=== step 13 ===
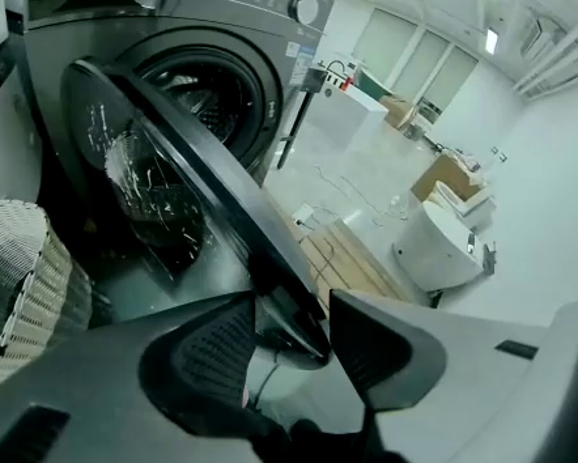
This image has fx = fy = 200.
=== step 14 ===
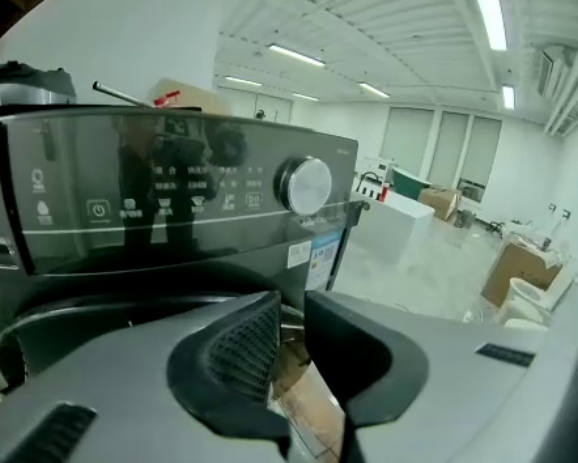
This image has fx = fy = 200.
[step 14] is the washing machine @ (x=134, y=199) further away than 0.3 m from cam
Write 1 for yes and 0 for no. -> 0
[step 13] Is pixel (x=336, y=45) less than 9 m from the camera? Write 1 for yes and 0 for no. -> 1
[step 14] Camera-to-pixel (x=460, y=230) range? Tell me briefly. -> It's roughly 3.44 m from the lens.
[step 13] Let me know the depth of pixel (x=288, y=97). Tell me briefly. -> Somewhere near 0.49 m.
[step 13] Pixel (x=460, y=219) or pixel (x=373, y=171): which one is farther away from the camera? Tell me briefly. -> Pixel (x=373, y=171) is deeper.
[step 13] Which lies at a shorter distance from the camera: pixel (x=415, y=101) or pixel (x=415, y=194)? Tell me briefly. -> pixel (x=415, y=194)
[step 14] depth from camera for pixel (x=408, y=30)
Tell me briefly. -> It's 1.76 m away.
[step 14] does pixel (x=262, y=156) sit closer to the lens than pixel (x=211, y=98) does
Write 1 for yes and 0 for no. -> 1
